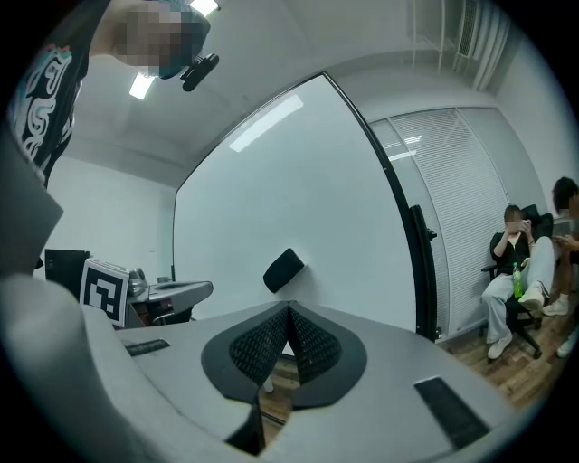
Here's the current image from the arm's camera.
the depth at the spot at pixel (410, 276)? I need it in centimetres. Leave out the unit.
19
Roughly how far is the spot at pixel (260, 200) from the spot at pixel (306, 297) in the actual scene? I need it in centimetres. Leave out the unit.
28
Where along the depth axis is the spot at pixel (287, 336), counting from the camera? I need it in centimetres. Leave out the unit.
9
